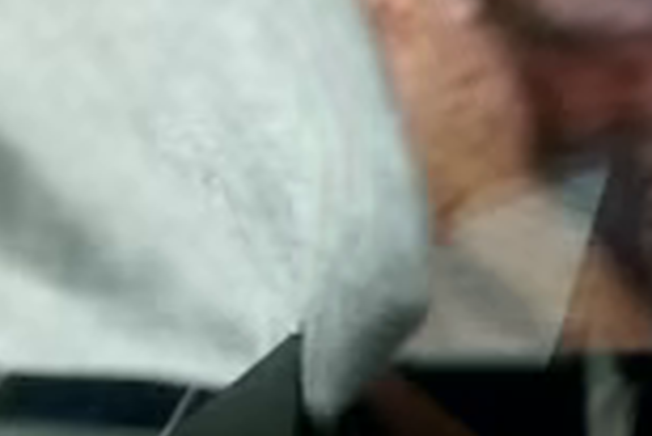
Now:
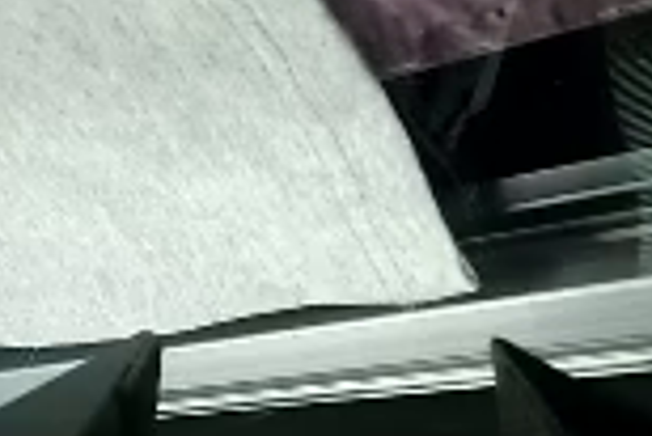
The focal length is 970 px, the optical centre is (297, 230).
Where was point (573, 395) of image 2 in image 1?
on the gripper
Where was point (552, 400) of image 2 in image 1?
on the gripper
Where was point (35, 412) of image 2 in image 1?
on the gripper
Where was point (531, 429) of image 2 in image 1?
on the gripper
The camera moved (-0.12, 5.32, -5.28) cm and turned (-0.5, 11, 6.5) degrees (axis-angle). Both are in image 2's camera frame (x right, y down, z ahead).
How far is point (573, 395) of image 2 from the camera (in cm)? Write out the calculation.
Same point in image 1: it moves with the camera, so can't triangulate
Depth by eye ~ 17.0 cm
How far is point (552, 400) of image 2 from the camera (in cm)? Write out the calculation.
Same point in image 1: it moves with the camera, so can't triangulate
Depth by eye ~ 16.8 cm
